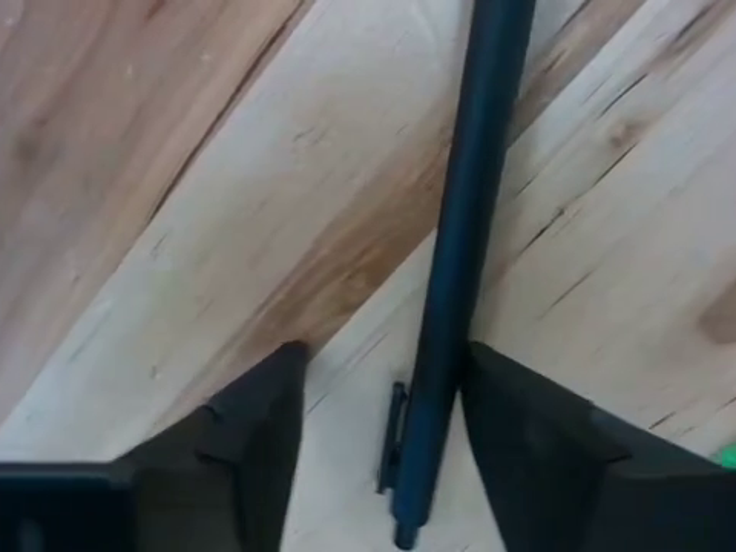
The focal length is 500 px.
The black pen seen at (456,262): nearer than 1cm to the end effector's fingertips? No.
